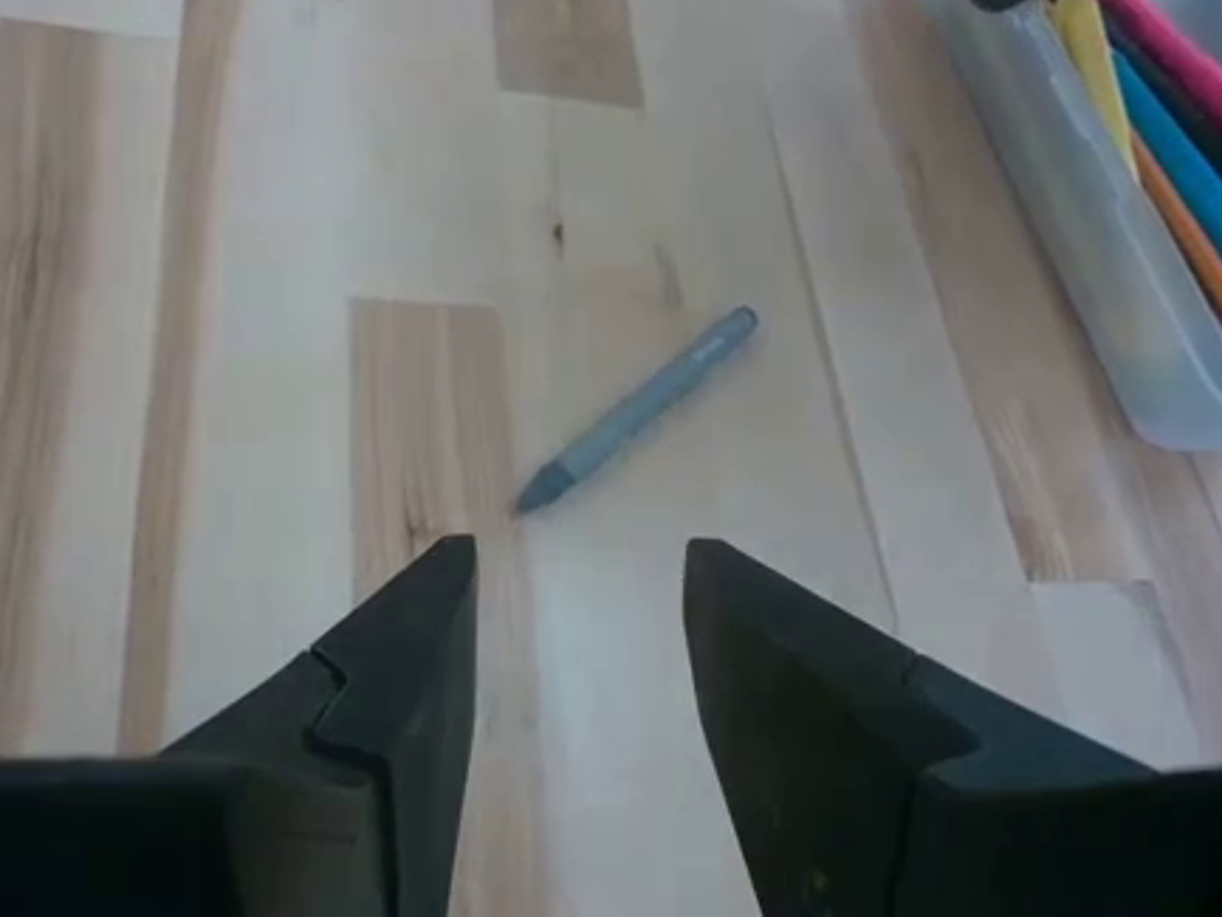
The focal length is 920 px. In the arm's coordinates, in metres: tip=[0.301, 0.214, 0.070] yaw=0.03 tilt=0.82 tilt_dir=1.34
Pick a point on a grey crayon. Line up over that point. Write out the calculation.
Grey crayon: at (709, 351)
Spot straight below the gripper: (434, 679)
Gap right in the image ≈ 0.071 m
Gap up in the image ≈ 0.087 m
Image right, in the arm's axes = (cos(yaw), sin(yaw)) = (cos(0.03), sin(0.03)) = (1.000, 0.030)
Image up, in the arm's axes = (-sin(yaw), cos(yaw)) = (-0.030, 1.000)
Move = gap right × image right + gap up × image up = 0.071 × (1.000, 0.030) + 0.087 × (-0.030, 1.000) = (0.068, 0.089) m
Target = tip + move = (0.301, 0.214) + (0.068, 0.089) = (0.369, 0.303) m
Length of the move = √(0.068² + 0.089²) = 0.112 m
Lined up before moving (within 0.02 m)? 0.112 ≥ 0.02, so no
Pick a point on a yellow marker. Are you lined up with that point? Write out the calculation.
Yellow marker: at (1099, 60)
Spot straight below the gripper: (434, 679)
Gap right in the image ≈ 0.209 m
Gap up in the image ≈ 0.200 m
Image right, in the arm's axes = (cos(yaw), sin(yaw)) = (cos(0.03), sin(0.03)) = (1.000, 0.030)
Image up, in the arm's axes = (-sin(yaw), cos(yaw)) = (-0.030, 1.000)
Move = gap right × image right + gap up × image up = 0.209 × (1.000, 0.030) + 0.200 × (-0.030, 1.000) = (0.203, 0.206) m
Target = tip + move = (0.301, 0.214) + (0.203, 0.206) = (0.504, 0.420) m
Length of the move = √(0.203² + 0.206²) = 0.289 m
Lined up (within 0.02 m)? 0.289 ≥ 0.02, so no
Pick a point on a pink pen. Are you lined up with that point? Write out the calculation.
Pink pen: at (1217, 94)
Spot straight below the gripper: (434, 679)
Gap right in the image ≈ 0.264 m
Gap up in the image ≈ 0.202 m
Image right, in the arm's axes = (cos(yaw), sin(yaw)) = (cos(0.03), sin(0.03)) = (1.000, 0.030)
Image up, in the arm's axes = (-sin(yaw), cos(yaw)) = (-0.030, 1.000)
Move = gap right × image right + gap up × image up = 0.264 × (1.000, 0.030) + 0.202 × (-0.030, 1.000) = (0.258, 0.210) m
Target = tip + move = (0.301, 0.214) + (0.258, 0.210) = (0.559, 0.424) m
Length of the move = √(0.258² + 0.210²) = 0.333 m
Lined up (within 0.02 m)? 0.333 ≥ 0.02, so no
